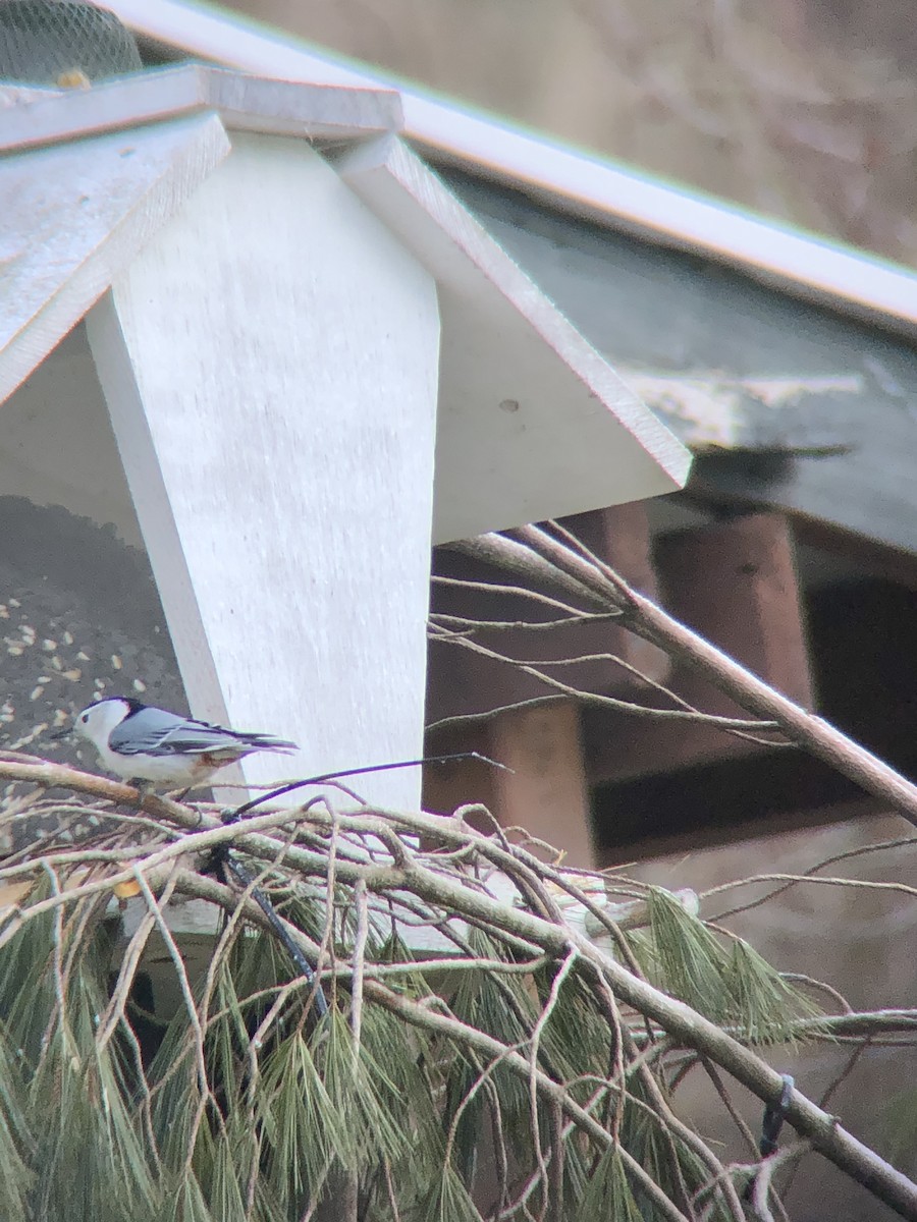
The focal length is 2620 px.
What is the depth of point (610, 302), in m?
2.137
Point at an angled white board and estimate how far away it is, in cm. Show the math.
Location: (282, 456)
Opposite edges: (244, 133), (326, 769)
Span in the image = sqrt((326 - 244)^2 + (769 - 133)^2) = 641 px
Physical span: about 39.4 cm
Distance = focal length * physical span / span in the image = 2620 * 39.4 / 641 = 161.0 cm
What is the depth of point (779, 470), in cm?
211.6
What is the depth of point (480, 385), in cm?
182.2
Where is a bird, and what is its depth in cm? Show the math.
Location: (164, 743)
Opposite edges: (68, 731), (293, 751)
Span in the image = sqrt((293 - 68)^2 + (751 - 731)^2) = 226 px
Physical span: about 13.3 cm
Distance = focal length * physical span / span in the image = 2620 * 13.3 / 226 = 154.2 cm
